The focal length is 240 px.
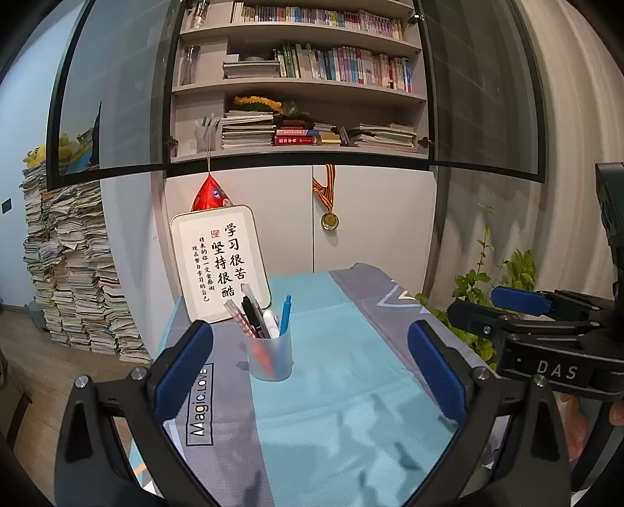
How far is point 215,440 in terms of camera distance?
222mm

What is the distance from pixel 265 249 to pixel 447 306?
88.3cm

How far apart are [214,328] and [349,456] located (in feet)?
1.173

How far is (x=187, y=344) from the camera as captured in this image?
86mm

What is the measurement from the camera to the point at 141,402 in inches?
2.00

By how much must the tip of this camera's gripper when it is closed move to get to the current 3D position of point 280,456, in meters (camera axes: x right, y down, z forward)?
(-0.039, 0.212, 0.082)

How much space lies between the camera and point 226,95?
2.363ft

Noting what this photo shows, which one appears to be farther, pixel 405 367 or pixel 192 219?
pixel 192 219

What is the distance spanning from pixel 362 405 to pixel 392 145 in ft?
3.227

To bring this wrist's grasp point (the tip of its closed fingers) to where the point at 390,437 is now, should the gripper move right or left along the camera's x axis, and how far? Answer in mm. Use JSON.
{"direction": "right", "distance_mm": 101}

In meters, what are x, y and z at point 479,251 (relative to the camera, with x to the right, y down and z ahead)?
(0.653, -0.013, 0.775)

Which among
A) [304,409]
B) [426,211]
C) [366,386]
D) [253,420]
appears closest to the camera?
[253,420]

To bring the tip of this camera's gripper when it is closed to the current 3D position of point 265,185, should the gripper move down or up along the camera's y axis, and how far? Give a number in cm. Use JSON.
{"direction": "up", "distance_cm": 26.8}

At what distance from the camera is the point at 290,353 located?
0.350 m

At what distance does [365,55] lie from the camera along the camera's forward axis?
77.6 cm

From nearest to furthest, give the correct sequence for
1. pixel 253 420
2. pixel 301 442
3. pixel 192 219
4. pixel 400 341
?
pixel 301 442
pixel 253 420
pixel 400 341
pixel 192 219

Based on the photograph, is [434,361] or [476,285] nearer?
[434,361]

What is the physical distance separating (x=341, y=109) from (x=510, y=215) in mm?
847

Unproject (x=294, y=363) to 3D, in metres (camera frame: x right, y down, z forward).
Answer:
(-0.032, 0.186, 0.377)

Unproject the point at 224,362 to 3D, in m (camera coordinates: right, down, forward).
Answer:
(-0.156, 0.188, 0.368)

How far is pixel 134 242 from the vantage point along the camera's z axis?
0.664 meters

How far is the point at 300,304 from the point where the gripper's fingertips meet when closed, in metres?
0.429

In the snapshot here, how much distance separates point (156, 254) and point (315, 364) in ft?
2.167

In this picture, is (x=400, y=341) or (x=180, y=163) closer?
(x=400, y=341)

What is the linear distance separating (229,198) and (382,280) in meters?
0.552

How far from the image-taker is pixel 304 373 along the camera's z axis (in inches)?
14.03

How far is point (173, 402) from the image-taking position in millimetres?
65
